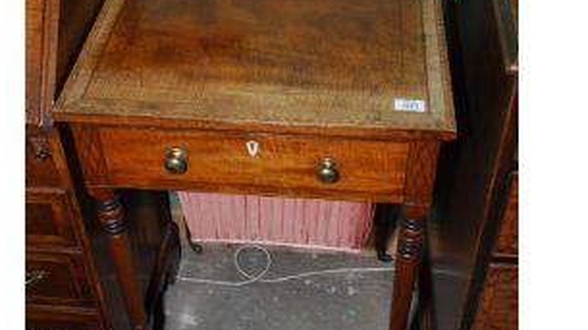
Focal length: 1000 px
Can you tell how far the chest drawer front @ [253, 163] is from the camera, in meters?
About 1.39 meters.

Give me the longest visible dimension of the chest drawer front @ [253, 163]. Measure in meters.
About 0.42 meters.

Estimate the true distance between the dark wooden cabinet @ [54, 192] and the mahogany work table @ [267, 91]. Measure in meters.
About 0.35 meters.

